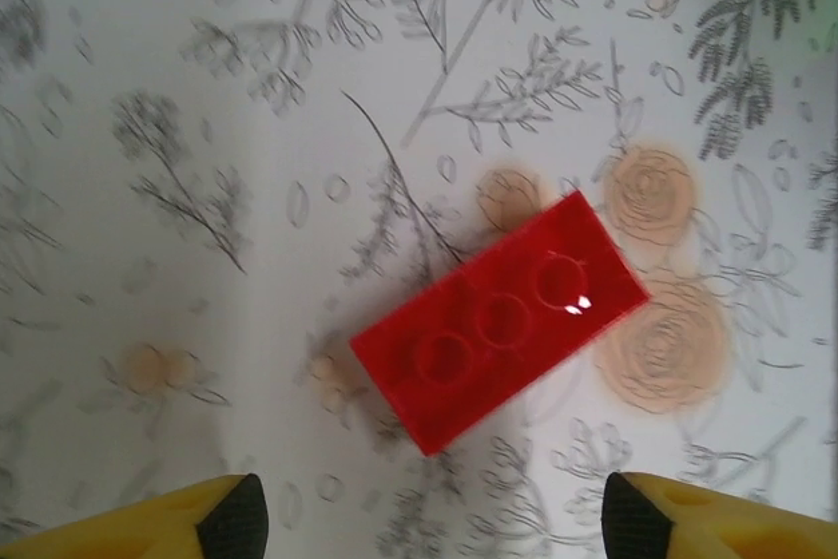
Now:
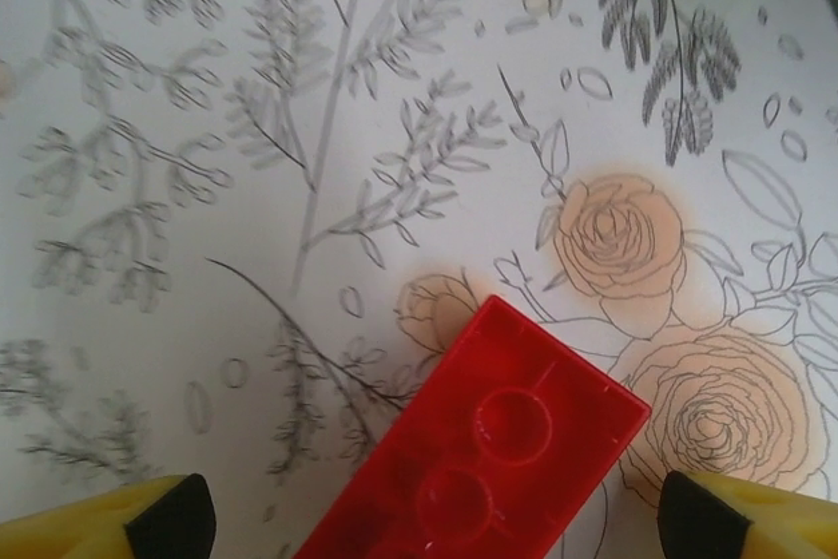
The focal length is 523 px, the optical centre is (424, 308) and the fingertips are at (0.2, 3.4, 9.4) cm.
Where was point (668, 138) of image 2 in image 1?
[707, 140]
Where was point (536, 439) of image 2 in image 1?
[569, 296]
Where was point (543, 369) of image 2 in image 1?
[591, 252]
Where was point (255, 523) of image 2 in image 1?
[321, 308]
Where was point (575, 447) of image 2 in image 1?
[594, 308]
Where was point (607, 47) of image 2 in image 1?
[691, 58]
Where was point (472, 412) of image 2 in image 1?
[534, 264]
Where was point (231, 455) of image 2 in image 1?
[315, 249]
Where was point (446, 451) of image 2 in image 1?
[506, 284]
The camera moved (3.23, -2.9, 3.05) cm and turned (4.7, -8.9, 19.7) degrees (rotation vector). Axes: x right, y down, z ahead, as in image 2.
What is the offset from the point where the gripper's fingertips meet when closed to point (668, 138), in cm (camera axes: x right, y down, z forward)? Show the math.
Match in image 1: (707, 140)
Lens distortion: small
With the camera's turn undone = (707, 140) rotated by (-4.7, 8.9, -19.7) degrees = (736, 68)
Shift in y = 68 − 138 = -70 px
Pixels from centre = 68 − 308 = -240 px
Depth = (focal length × move down − pixels from centre × move ahead) / shift = (523 × (-2.9) − (-240) × 3.05) / (-70) = (-1516.7 − (-732)) / (-70) = -784.7 / (-70) = 11.2 cm
Right of the camera = (x − centre x) × depth / focal length = (668 − 424) × 11.2 / 523 = 5.2 cm
Down from the camera = (y − centre y) × depth / focal length = (138 − 308) × 11.2 / 523 = -3.6 cm
From the fingertips = (right, down, depth) − fingertips = (5.2, -3.6, 11.2) − (0.2, 3.4, 9.4) = (5.0, -7.0, 1.8) cm
Between the fingers? no
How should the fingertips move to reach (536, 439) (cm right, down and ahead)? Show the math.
Match in image 1: (569, 296)
Lens distortion: small
With the camera's turn undone = (569, 296) rotated by (-4.7, 8.9, -19.7) degrees = (653, 273)
Shift in y = 273 − 439 = -166 px
Pixels from centre = 273 − 308 = -35 px
Depth = (focal length × move down − pixels from centre × move ahead) / shift = (523 × (-2.9) − (-35) × 3.05) / (-166) = (-1516.7 − (-106.75)) / (-166) = -1409.95 / (-166) = 8.5 cm
Right of the camera = (x − centre x) × depth / focal length = (536 − 424) × 8.5 / 523 = 1.8 cm
Down from the camera = (y − centre y) × depth / focal length = (439 − 308) × 8.5 / 523 = 2.1 cm
From the fingertips = (right, down, depth) − fingertips = (1.8, 2.1, 8.5) − (0.2, 3.4, 9.4) = (1.6, -1.3, -0.9) cm
Between the fingers? maybe
